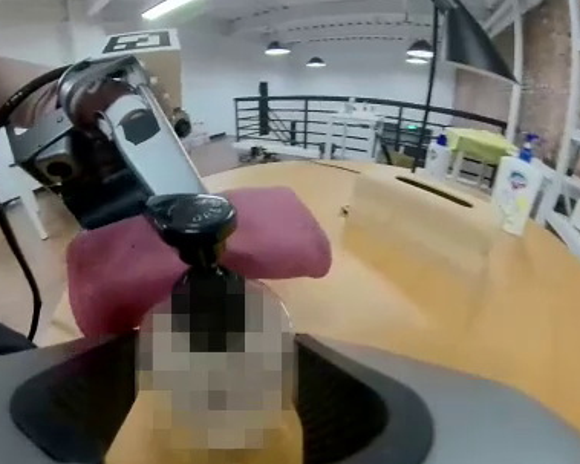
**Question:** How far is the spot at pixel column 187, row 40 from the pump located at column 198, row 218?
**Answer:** 509.0cm

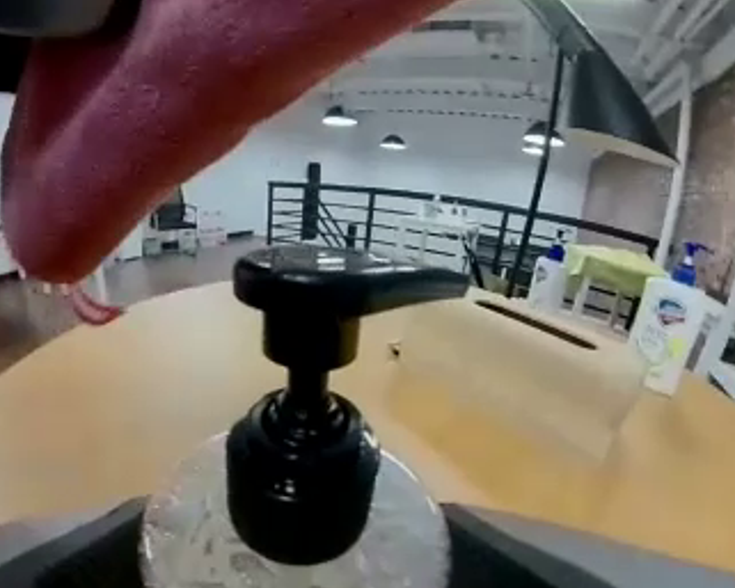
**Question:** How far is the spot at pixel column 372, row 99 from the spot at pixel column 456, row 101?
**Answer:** 123.5cm

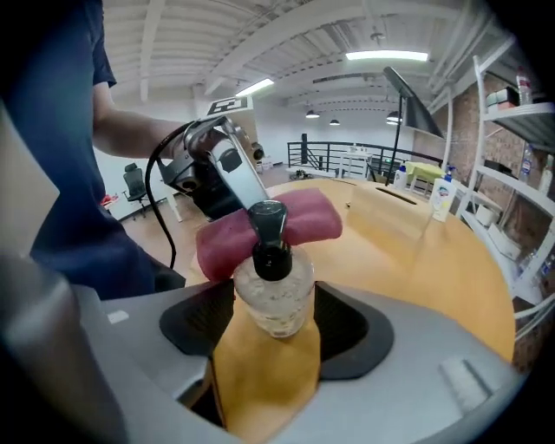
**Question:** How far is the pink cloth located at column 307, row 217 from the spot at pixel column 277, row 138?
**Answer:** 507.1cm

